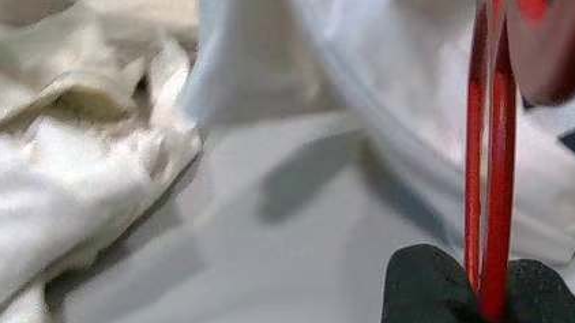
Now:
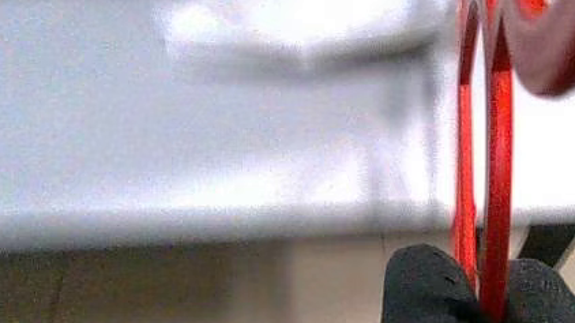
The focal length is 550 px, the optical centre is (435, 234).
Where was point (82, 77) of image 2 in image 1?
hidden
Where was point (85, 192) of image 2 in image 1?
hidden
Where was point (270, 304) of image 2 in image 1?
out of view
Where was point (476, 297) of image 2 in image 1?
on the gripper
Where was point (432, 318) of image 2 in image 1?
on the gripper
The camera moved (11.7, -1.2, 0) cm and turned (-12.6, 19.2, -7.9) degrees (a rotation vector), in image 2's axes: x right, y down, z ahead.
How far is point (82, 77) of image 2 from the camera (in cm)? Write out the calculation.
In image 1: hidden, so can't triangulate
Depth by eye ≈ 25.3 cm
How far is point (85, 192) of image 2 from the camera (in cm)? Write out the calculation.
In image 1: hidden, so can't triangulate
Depth by eye ≈ 22.3 cm
